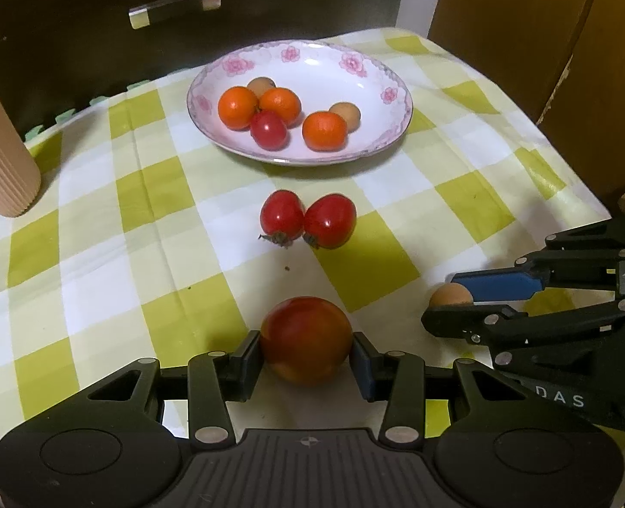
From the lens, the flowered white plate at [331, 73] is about 28.3cm away.
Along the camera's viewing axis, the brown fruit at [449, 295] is 16.8cm out.
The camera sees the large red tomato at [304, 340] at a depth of 12.7cm.
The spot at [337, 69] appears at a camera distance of 28.2cm.
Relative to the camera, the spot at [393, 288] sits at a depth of 19.4cm.
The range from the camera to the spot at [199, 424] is 6.2cm.
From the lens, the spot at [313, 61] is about 28.5cm away.
